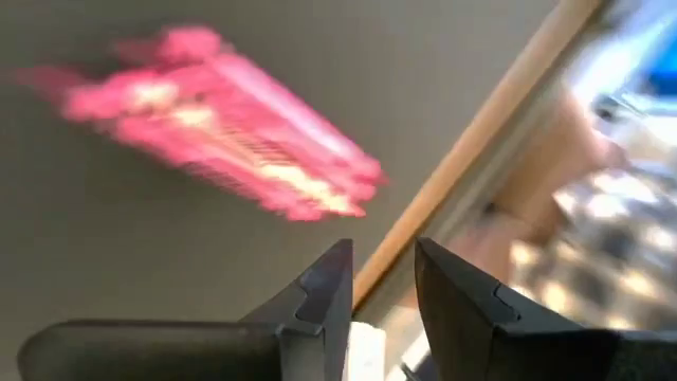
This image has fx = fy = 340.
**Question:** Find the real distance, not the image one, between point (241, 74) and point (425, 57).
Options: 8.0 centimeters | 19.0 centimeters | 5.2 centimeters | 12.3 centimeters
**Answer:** 8.0 centimeters

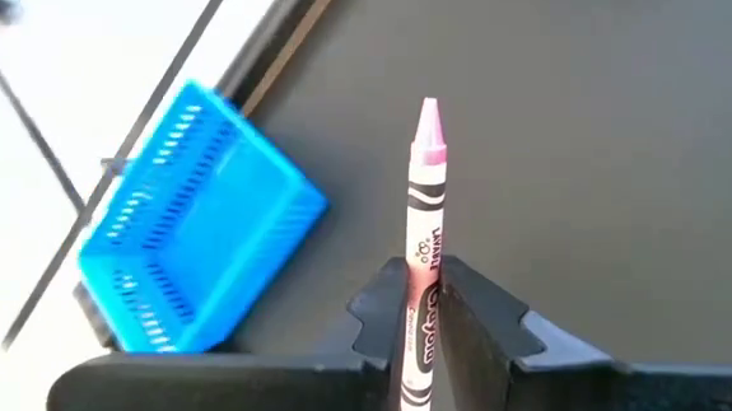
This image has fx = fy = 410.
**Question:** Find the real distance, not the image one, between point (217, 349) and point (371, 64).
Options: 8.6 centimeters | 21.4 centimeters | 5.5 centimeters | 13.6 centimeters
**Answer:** 21.4 centimeters

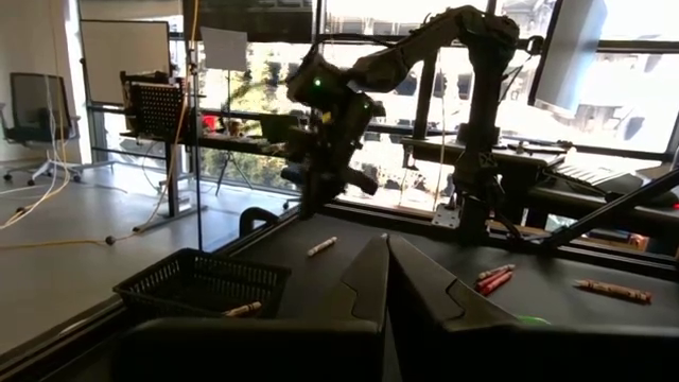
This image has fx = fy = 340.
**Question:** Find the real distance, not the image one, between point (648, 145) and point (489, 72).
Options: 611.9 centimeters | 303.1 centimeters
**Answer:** 303.1 centimeters

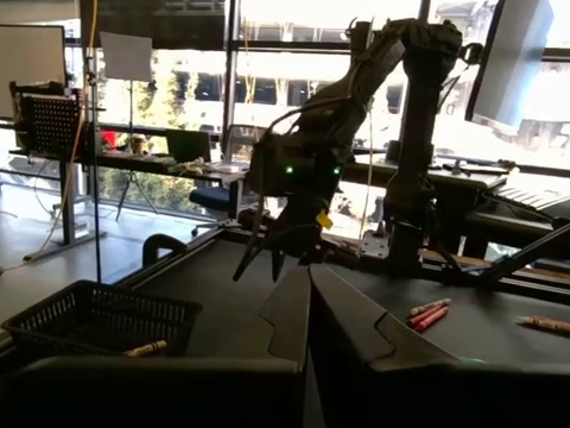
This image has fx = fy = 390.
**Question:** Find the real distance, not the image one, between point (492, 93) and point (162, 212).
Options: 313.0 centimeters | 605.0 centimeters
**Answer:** 313.0 centimeters

